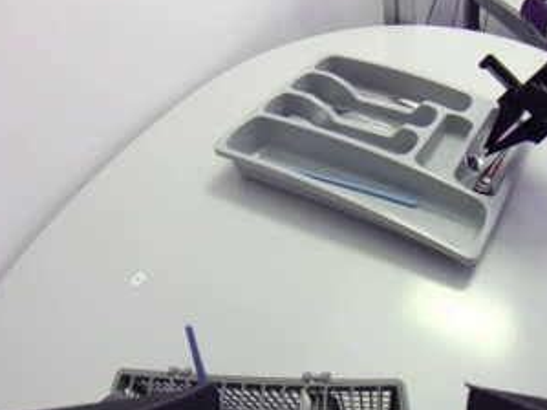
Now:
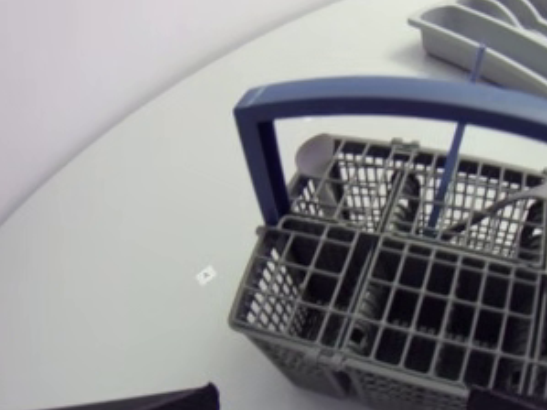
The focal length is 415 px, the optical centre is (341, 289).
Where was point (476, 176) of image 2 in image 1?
[247, 398]
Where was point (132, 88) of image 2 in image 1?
out of view
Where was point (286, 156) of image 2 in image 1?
[124, 333]
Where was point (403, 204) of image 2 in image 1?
out of view
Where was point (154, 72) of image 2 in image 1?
[5, 241]
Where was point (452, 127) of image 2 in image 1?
[267, 269]
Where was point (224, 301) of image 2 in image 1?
out of view
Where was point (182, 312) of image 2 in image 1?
out of view
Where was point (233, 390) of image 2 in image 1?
out of view
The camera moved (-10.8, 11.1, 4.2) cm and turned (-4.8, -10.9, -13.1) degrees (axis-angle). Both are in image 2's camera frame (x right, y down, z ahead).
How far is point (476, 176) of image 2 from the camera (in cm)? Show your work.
Match in image 1: (247, 398)
Lens distortion: too large to triangulate
Depth by eye: about 24.3 cm
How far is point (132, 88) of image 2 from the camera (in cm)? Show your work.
Match in image 1: out of view, so can't triangulate
Depth by eye: about 53.8 cm
